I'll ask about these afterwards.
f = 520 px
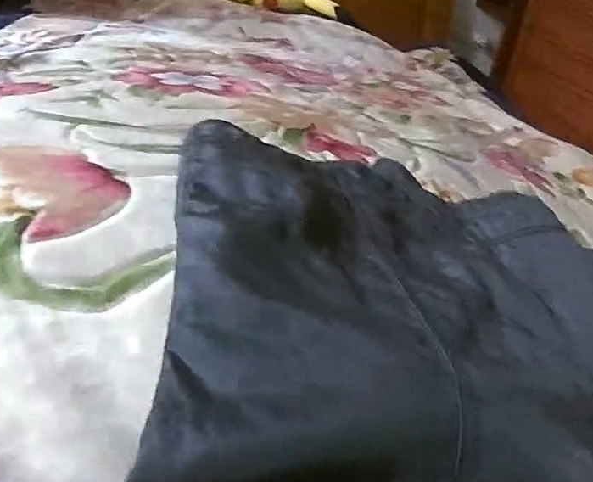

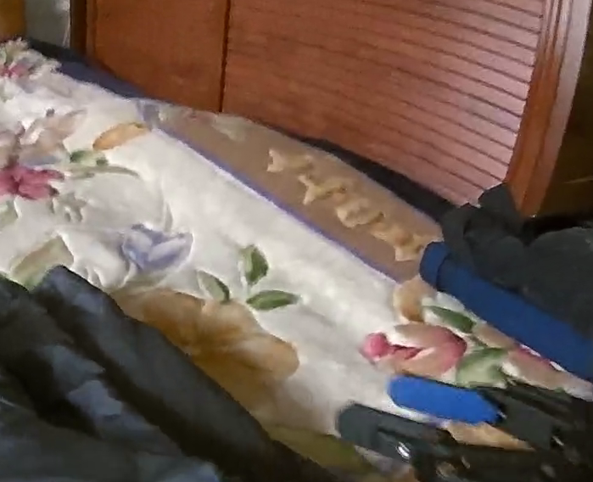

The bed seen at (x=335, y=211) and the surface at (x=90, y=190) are 29.7 centimetres apart.
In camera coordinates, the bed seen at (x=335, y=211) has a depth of 59.7 centimetres.
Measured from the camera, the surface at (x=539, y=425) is 18.6 centimetres away.
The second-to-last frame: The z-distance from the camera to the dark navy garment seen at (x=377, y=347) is 16.9 centimetres.
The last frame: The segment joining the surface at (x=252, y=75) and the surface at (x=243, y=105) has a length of 6.7 centimetres.
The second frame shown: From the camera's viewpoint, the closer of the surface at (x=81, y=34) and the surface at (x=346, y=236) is the surface at (x=346, y=236).
